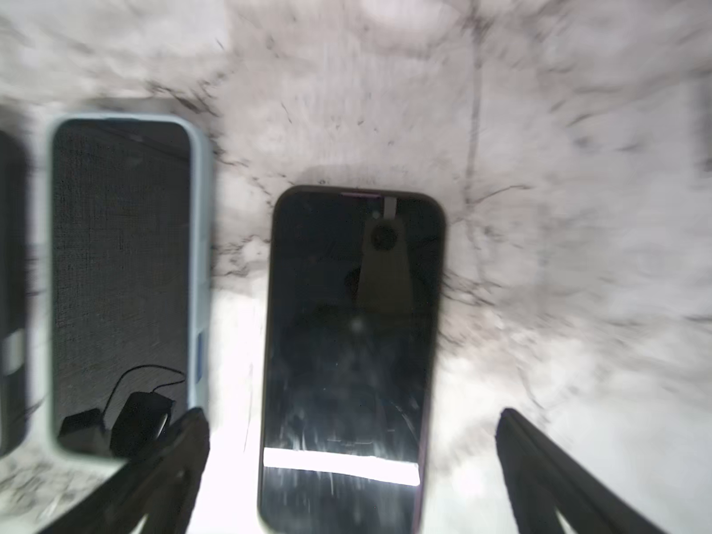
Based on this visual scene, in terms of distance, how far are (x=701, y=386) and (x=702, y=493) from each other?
4.6cm

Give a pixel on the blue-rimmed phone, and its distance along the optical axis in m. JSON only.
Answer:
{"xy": [122, 277], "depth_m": 0.132}

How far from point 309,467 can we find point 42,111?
20.6cm

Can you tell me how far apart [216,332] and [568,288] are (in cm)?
16.3

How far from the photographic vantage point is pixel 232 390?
0.480 ft

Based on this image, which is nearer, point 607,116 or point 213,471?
point 607,116

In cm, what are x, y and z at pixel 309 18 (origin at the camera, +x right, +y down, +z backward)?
(-2.1, -10.3, -12.9)

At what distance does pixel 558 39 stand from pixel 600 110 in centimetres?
3.3

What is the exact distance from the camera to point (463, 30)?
126 mm

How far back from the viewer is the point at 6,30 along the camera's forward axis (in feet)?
0.450

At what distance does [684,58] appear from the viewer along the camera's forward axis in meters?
0.122

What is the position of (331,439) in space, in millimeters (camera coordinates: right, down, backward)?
(-12, 77, -146)

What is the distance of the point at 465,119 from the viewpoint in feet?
0.423

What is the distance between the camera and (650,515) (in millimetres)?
140

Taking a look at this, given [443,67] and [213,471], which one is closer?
[443,67]

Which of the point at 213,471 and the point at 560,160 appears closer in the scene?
the point at 560,160

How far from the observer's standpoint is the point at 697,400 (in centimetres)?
13.4

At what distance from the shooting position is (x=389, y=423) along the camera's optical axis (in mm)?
139
